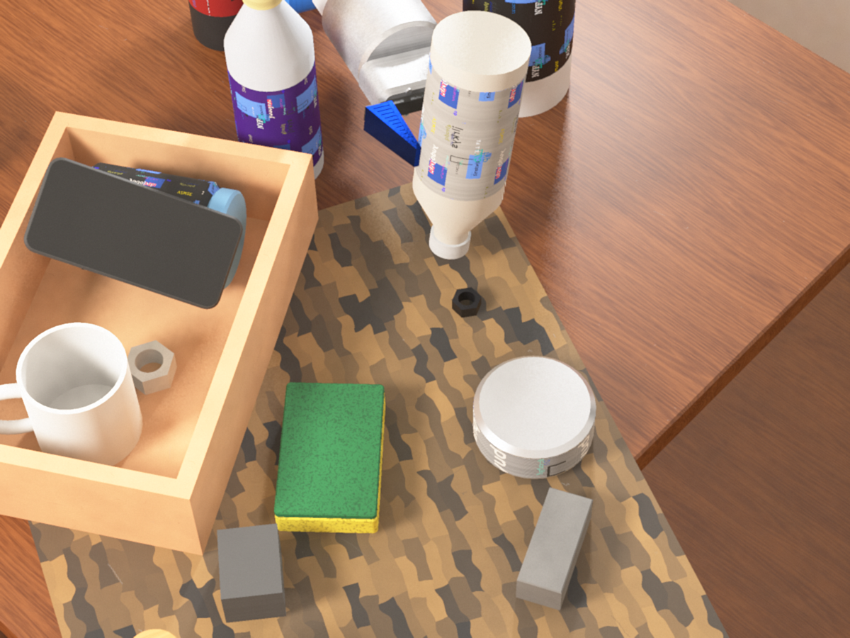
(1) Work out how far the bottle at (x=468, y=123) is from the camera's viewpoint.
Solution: 1.23 m
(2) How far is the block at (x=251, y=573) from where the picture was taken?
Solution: 1.19 m
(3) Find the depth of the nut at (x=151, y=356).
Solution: 1.32 m
